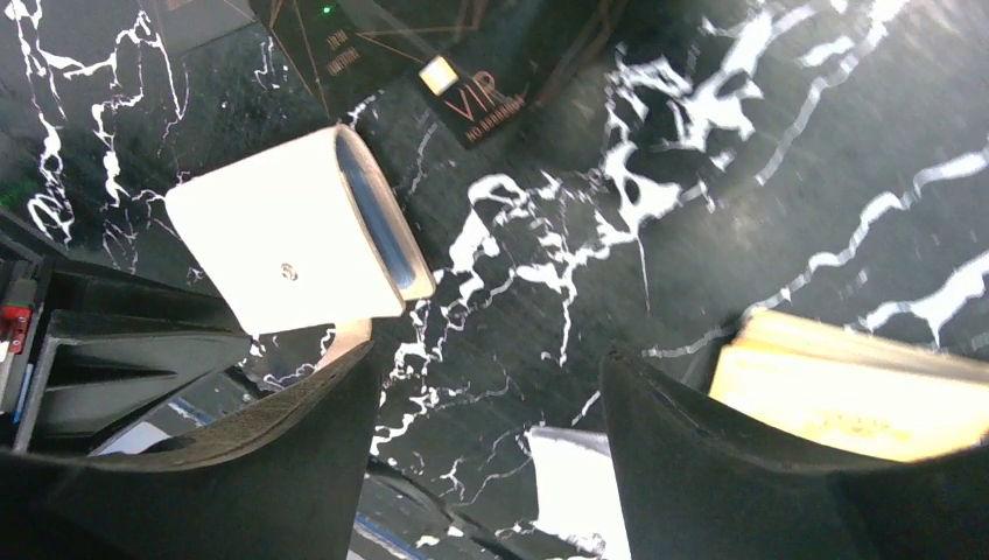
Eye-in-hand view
How long is a straight line from the fingertips to the cream card holder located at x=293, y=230 in centimetres? Round it.
roughly 10 centimeters
